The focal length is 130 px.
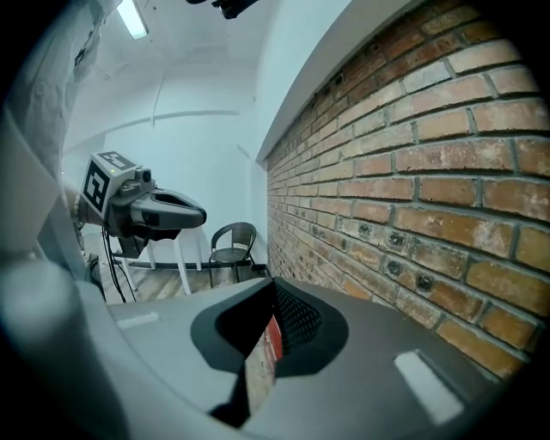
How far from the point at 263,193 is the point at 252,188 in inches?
5.82

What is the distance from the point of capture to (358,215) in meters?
0.331

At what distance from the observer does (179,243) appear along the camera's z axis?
101.8 cm

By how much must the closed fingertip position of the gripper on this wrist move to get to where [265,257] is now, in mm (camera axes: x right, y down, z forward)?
(-138, 500, 1578)

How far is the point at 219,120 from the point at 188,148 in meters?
0.532

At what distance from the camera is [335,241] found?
42.9cm

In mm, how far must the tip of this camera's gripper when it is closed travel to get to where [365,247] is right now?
321

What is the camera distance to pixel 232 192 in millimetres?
1556

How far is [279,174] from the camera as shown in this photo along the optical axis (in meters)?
1.032

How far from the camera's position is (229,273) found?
5.188ft

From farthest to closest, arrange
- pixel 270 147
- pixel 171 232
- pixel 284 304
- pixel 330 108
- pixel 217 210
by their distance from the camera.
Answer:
pixel 217 210 → pixel 270 147 → pixel 330 108 → pixel 171 232 → pixel 284 304

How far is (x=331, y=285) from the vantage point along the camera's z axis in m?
0.439

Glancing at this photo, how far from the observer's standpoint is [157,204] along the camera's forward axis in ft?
0.465

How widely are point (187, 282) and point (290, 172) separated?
140.2 cm

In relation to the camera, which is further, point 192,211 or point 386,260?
point 386,260

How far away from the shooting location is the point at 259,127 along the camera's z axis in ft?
3.428

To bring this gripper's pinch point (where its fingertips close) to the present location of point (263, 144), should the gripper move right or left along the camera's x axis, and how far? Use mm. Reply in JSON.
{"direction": "left", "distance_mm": 96}

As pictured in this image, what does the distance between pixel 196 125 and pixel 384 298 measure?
2.174 m

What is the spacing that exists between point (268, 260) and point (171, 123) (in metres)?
2.248

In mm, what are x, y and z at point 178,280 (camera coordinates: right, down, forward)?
(-1219, 807, 1300)

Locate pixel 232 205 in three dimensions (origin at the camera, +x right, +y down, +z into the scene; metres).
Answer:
(-0.545, -0.129, 1.578)

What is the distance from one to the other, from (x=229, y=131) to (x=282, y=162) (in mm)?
1037

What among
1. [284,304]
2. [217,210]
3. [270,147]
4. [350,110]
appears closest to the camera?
[284,304]

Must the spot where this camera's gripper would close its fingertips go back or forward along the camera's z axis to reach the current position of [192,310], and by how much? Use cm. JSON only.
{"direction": "back", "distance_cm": 5.9}

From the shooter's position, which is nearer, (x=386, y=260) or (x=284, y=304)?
(x=284, y=304)

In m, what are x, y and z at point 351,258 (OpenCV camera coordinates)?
(0.231, 0.130, 0.356)

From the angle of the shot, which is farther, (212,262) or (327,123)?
(212,262)
